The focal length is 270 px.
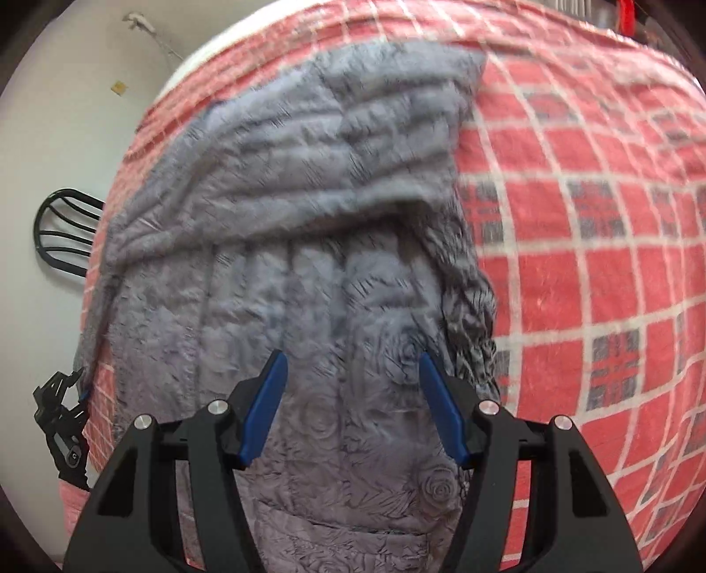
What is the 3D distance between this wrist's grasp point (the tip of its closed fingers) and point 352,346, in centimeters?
1.2

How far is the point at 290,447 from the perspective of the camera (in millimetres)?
137

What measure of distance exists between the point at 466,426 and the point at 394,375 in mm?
62

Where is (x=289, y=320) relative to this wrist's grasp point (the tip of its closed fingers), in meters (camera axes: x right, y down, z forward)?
(-0.038, -0.019, 0.023)

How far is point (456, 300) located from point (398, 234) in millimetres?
49

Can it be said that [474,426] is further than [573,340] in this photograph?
No

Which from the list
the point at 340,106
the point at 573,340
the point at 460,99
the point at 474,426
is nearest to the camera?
the point at 474,426

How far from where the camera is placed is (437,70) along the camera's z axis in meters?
0.15

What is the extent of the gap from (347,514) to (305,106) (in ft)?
0.97

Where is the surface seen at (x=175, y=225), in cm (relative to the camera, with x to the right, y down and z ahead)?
(-17.1, -6.2, 21.6)

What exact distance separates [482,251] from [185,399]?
22.6 centimetres

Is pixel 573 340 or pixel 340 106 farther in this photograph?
pixel 340 106

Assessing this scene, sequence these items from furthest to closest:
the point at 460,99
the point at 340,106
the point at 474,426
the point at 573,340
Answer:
the point at 340,106 → the point at 460,99 → the point at 573,340 → the point at 474,426

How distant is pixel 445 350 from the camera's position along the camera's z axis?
0.12m

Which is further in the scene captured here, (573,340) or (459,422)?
(573,340)

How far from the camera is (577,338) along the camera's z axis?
11.0 centimetres

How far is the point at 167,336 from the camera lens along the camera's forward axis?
0.19m

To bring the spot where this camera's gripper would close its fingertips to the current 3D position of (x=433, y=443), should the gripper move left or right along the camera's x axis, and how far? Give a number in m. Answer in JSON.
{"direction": "right", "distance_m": 0.039}

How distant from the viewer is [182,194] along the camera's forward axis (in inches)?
8.88

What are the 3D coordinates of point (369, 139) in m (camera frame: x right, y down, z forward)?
(0.011, -0.096, 0.155)

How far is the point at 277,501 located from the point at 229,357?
10.4 cm

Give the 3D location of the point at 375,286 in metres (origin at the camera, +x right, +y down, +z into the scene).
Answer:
(0.012, -0.002, 0.143)

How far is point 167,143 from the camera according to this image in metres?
0.34

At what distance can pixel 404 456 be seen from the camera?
11.8cm

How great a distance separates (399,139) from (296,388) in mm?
159

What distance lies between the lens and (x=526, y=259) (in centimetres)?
13.1

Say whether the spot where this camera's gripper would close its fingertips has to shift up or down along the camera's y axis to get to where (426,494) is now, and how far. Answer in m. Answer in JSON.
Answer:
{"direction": "down", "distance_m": 0.071}
